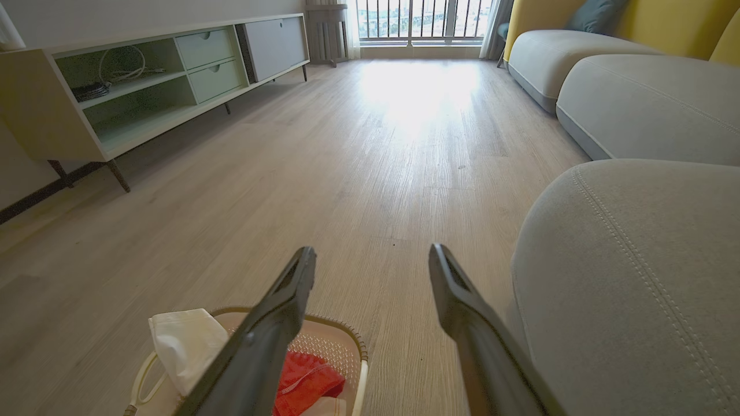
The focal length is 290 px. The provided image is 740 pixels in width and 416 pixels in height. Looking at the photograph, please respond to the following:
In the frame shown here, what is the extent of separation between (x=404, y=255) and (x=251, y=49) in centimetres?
159.2

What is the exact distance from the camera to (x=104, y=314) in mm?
660

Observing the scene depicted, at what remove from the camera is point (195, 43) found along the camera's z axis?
4.261 feet

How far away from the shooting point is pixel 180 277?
74.3 centimetres

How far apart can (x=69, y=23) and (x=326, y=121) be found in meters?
1.168

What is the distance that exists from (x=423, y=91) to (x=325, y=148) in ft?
3.749

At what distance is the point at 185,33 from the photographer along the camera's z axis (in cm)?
123.6

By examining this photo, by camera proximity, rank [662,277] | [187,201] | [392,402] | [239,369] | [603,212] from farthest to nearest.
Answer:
[187,201], [392,402], [603,212], [662,277], [239,369]

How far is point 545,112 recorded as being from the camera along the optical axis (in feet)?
5.314

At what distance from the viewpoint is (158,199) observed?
1065 mm

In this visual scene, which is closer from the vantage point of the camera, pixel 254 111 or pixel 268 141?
pixel 268 141

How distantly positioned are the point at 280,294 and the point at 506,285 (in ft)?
2.283

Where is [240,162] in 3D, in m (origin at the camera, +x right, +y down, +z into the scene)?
(-0.582, -0.205, 1.296)

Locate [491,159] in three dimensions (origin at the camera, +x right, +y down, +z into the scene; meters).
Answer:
(0.510, -0.200, 1.189)

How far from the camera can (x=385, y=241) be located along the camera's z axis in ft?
2.666

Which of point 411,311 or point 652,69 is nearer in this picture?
point 411,311

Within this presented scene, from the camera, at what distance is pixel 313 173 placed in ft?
3.820

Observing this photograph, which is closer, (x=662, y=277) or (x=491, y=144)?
(x=662, y=277)

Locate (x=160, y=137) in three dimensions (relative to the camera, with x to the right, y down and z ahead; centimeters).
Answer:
(-119.4, -39.8, 161.4)

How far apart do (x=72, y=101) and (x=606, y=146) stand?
1.742m

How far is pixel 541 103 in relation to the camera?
1.595 meters

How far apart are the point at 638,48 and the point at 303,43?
2142 millimetres

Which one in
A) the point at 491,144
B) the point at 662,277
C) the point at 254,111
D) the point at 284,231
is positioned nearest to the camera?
the point at 662,277
